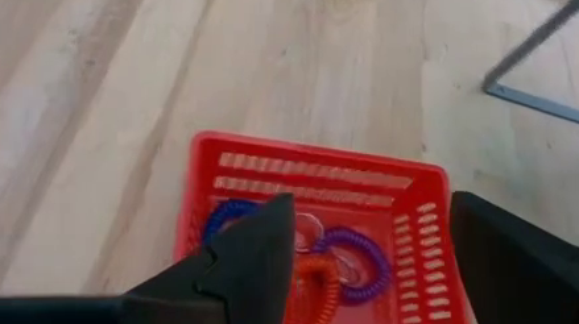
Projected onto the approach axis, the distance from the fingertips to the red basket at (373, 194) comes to 15 cm.
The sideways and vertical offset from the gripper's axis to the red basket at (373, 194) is 2 cm right and 8 cm down.
